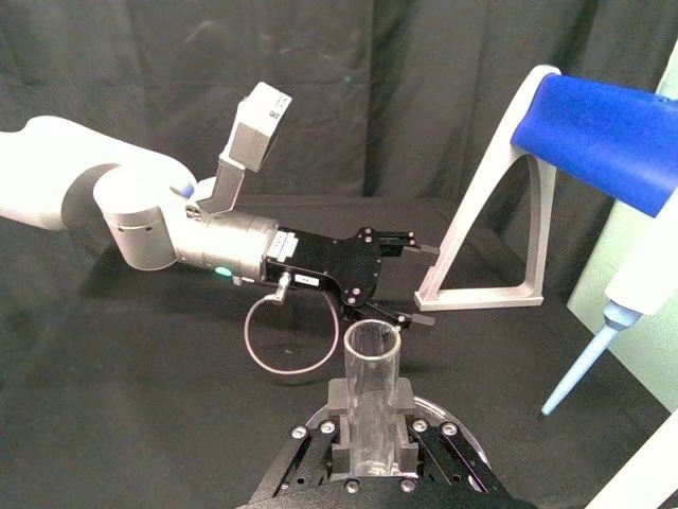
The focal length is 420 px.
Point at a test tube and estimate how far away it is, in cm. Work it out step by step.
Pixel: (371, 339)
Opposite edges: (349, 397), (396, 397)
Size in the image = 396 - 349 = 47 px
Actual size ≈ 1.5 cm
Distance = focal length × actual size / size in the image = 420 × 1.5 / 47 = 13.4 cm
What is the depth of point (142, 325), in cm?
45.0
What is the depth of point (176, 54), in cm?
68.1
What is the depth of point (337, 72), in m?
0.708
